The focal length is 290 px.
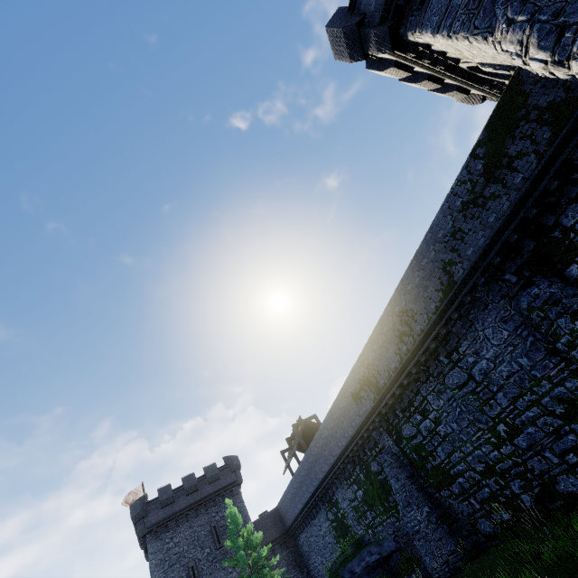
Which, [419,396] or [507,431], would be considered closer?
[507,431]

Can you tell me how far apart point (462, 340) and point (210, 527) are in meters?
32.6

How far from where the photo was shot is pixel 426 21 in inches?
380

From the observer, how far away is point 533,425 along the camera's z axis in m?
11.5

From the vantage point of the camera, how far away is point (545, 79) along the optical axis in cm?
932

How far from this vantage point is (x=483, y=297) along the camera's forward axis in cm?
1232

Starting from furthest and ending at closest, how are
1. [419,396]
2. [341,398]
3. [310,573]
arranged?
1. [310,573]
2. [341,398]
3. [419,396]

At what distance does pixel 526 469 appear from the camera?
11.9m

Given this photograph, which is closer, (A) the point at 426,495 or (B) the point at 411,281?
(B) the point at 411,281

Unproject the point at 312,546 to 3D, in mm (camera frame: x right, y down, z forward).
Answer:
(2350, 26306, 29484)

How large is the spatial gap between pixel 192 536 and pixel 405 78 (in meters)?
42.1

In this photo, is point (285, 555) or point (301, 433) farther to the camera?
point (285, 555)

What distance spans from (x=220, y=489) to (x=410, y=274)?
32.8 meters

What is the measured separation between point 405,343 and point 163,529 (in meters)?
31.9

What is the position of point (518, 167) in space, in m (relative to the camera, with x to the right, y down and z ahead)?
(8.15, -4.31, 10.25)

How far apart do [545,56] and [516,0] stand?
1.73 meters

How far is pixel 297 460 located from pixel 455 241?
89.9ft

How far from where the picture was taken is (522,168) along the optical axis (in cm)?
1016

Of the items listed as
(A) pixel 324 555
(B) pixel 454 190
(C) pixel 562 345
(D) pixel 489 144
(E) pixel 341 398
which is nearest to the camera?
(C) pixel 562 345

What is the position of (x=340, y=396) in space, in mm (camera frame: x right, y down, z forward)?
(3757, 7807, 20906)

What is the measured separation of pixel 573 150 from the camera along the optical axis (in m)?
9.14

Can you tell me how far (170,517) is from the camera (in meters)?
30.0

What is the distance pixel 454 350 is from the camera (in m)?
13.7
